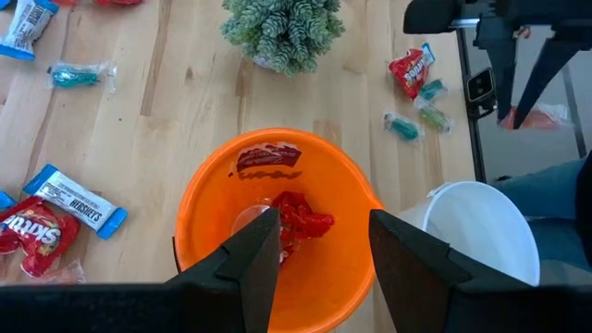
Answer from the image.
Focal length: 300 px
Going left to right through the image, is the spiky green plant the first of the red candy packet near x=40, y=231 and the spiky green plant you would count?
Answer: no
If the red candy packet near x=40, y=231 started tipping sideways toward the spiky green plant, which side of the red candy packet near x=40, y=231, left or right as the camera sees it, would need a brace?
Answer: right
